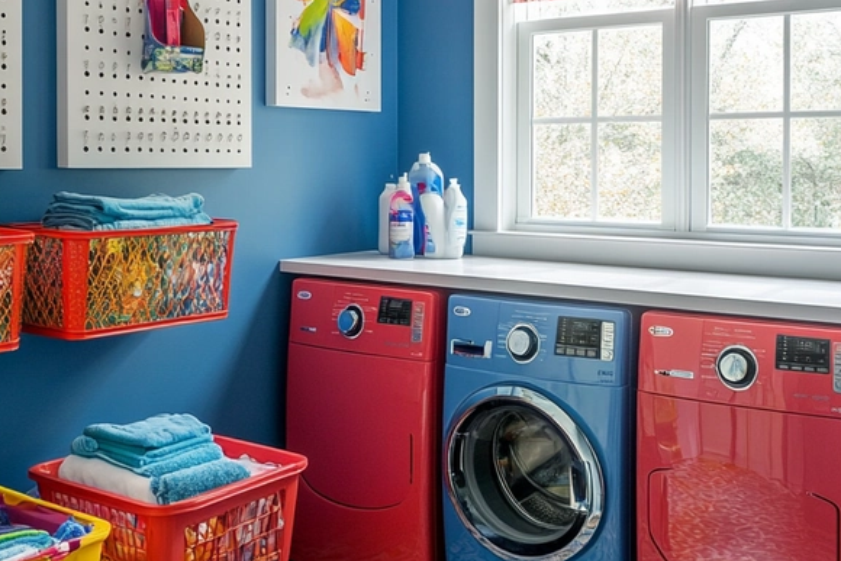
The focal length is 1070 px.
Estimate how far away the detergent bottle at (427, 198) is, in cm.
336.3
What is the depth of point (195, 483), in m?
2.305
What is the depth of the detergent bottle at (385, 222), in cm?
335.5
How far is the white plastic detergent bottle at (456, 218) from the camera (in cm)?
333.6
